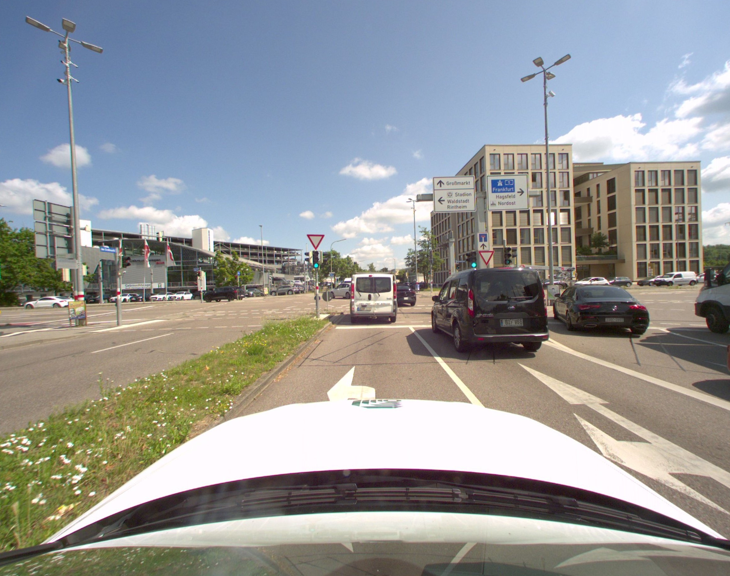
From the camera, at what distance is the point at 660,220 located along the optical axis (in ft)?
188

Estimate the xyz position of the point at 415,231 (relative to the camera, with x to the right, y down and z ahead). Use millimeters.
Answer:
(7765, -8595, 46465)

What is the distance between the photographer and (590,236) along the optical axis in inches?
2677

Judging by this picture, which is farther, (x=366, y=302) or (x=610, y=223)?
(x=610, y=223)

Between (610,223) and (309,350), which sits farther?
(610,223)

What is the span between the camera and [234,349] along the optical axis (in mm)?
6802

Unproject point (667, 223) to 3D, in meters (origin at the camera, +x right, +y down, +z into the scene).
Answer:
(58.63, -12.29, 57.20)

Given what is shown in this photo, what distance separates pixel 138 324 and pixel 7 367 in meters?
8.18

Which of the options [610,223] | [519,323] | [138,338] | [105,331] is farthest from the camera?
[610,223]

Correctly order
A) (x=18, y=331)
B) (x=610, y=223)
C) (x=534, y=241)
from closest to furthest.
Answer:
(x=18, y=331), (x=534, y=241), (x=610, y=223)

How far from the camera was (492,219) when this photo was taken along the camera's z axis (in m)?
55.8

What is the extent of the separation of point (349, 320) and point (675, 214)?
251 feet

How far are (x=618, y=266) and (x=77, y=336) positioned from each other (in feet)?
262

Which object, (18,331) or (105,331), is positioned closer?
(105,331)

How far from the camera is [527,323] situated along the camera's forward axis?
5.79m

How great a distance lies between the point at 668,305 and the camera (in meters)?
15.8

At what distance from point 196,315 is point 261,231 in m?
28.3

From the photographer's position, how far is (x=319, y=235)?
14.2 m

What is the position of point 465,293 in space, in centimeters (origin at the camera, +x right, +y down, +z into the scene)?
(208, 10, 618)

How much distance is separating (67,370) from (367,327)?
754 centimetres

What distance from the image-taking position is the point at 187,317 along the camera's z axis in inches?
685

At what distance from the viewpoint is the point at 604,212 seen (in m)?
63.7

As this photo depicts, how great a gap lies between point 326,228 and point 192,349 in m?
8.36
